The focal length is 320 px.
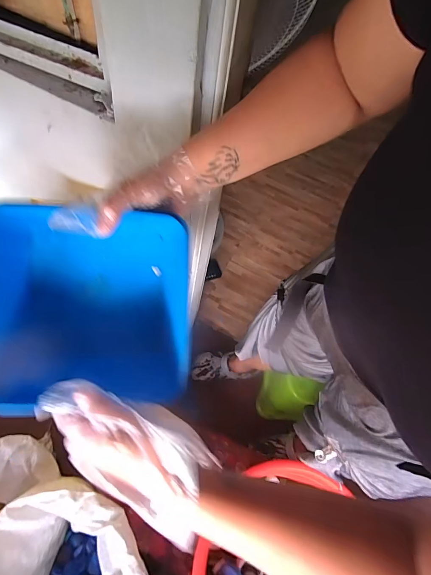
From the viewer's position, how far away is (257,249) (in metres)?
1.389

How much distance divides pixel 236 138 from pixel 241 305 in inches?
39.91

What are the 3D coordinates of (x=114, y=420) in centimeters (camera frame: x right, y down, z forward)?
(-8.6, 11.0, 26.8)

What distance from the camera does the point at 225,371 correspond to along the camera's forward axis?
3.572 feet

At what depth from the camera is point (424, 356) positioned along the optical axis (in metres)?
0.273

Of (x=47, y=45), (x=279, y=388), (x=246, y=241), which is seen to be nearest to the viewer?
(x=47, y=45)

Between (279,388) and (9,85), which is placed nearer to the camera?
(9,85)

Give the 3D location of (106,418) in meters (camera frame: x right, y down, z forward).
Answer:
(-0.093, 0.109, 0.268)

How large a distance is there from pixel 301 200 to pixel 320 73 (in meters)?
1.311

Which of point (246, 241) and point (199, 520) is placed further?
point (246, 241)

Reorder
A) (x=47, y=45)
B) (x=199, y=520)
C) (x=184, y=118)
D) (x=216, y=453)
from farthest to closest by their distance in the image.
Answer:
1. (x=216, y=453)
2. (x=47, y=45)
3. (x=184, y=118)
4. (x=199, y=520)

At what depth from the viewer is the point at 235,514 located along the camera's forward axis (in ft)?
0.847

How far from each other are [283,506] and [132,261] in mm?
288

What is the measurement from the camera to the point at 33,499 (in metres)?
0.636

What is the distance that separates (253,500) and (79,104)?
49.9 centimetres

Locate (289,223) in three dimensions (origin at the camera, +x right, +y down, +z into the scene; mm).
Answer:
(318, -290, 1461)

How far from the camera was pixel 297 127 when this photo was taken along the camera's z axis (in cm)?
31.1

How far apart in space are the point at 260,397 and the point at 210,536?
2.866 feet

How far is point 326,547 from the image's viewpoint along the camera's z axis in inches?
9.79

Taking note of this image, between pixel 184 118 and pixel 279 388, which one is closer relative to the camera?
pixel 184 118

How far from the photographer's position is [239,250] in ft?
4.511

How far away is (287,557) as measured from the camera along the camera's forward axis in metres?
0.249

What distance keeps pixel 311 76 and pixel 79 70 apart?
0.316 meters
